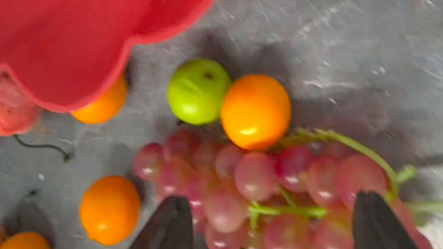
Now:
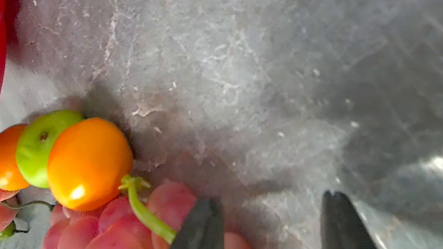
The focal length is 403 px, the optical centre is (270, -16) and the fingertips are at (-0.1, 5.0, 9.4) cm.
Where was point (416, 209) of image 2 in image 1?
out of view
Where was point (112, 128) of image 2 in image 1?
[283, 89]
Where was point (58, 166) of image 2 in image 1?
[243, 104]
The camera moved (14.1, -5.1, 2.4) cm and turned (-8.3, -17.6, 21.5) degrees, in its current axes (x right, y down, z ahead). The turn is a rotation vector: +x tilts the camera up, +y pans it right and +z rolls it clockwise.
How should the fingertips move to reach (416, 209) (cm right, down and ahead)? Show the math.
In image 1: out of view, so can't triangulate
Estimated depth ≈ 8.9 cm
Right of the camera ≈ 3.3 cm
Down from the camera ≈ 4.7 cm
Offset = (right, down, depth) - fingertips = (3.3, 4.7, 8.9) - (-0.1, 5.0, 9.4) = (3.4, -0.3, -0.5) cm
Between the fingers? maybe
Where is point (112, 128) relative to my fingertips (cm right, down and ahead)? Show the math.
In image 1: (283, 89)
Lens distortion: small
With the camera's turn undone = (283, 89) rotated by (8.3, 17.6, -21.5) degrees = (437, -2)
Parallax in x = 437 - 112 = 325 px
Pixels from centre = 437 - 270 = 167 px
Depth = (focal length * move right - pixels from centre * move ahead) / parallax = (403 * 14.1 - 167 * 2.4) / 325 = (5682.3 - 400.8) / 325 = 5281.5 / 325 = 16.3 cm
Right of the camera ≈ -6.3 cm
Down from the camera ≈ 5.4 cm
Offset = (right, down, depth) - fingertips = (-6.3, 5.4, 16.3) - (-0.1, 5.0, 9.4) = (-6.2, 0.4, 6.9) cm
Between the fingers? no
